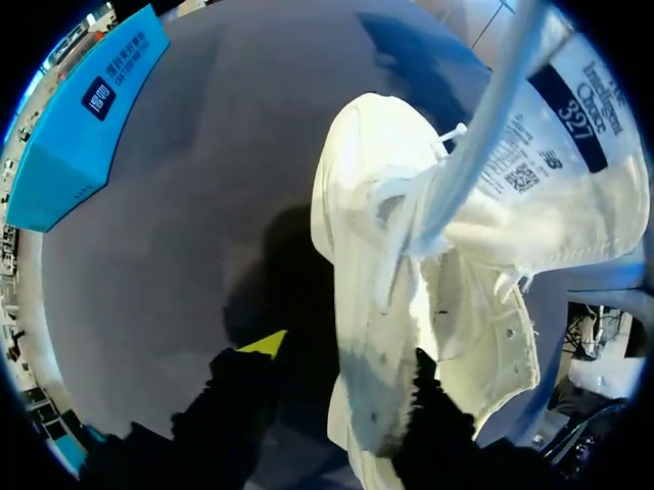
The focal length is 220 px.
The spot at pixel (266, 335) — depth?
Somewhere near 5.8 inches.
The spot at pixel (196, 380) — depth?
Somewhere near 5.5 inches.
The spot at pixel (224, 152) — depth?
Somewhere near 6.4 inches.
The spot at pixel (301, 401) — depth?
Somewhere near 5.6 inches.
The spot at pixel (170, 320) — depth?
Somewhere near 5.7 inches.
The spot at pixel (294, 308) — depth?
Somewhere near 6.0 inches.
